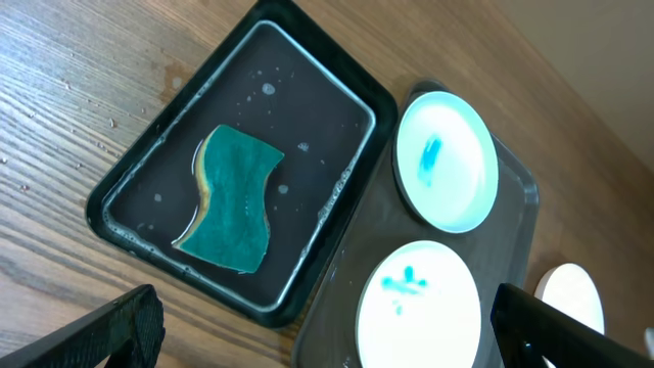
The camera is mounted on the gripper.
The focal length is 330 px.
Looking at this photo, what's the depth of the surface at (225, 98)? 311 millimeters.
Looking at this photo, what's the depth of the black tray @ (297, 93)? 348 millimeters.
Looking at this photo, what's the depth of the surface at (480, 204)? 461 millimeters.
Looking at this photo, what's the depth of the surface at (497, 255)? 476 millimeters.
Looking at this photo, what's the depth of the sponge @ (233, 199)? 277 millimeters.
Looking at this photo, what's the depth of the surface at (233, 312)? 298 millimeters.
